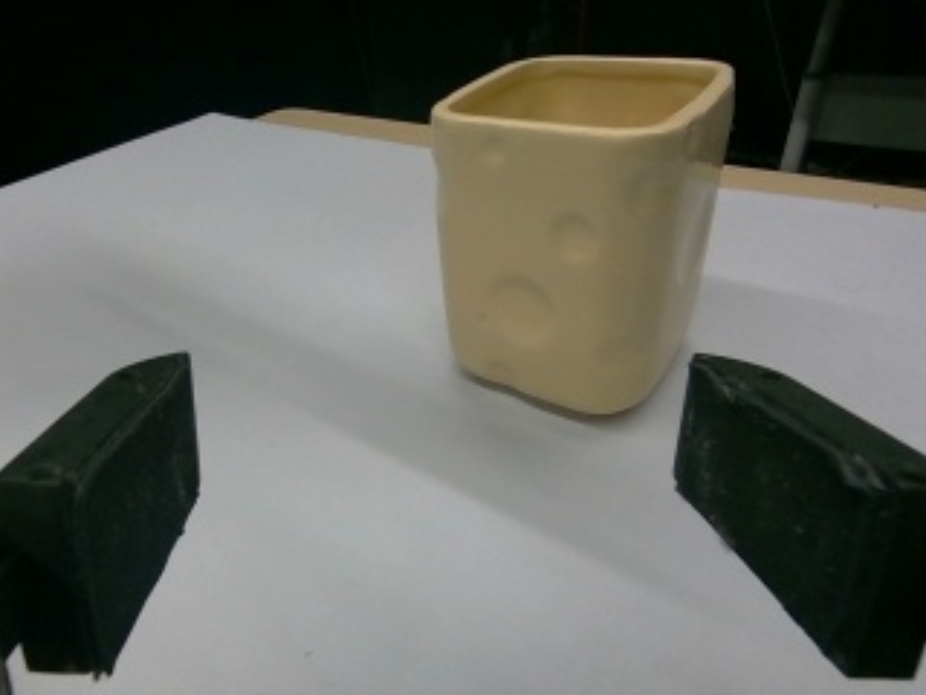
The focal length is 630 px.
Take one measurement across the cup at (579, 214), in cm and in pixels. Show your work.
Physical size ≈ 13.4 cm
Opposite edges: (573, 409), (584, 56)
Apparent size = sqrt((584 - 573)^2 + (409 - 56)^2) = 353 px
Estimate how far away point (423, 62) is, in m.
1.619
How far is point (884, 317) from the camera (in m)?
0.269
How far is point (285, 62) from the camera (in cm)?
155.1
